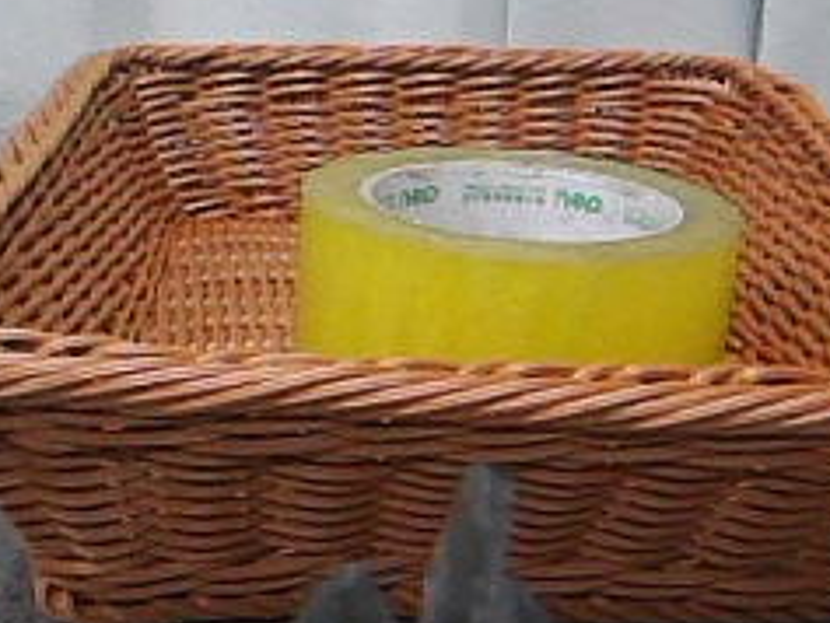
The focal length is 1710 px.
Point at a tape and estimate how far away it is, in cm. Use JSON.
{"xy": [471, 253], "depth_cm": 38.4}
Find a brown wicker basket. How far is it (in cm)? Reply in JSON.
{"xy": [740, 495], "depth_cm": 31.9}
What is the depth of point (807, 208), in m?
0.493
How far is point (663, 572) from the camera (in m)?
0.337
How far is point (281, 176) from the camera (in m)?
0.614
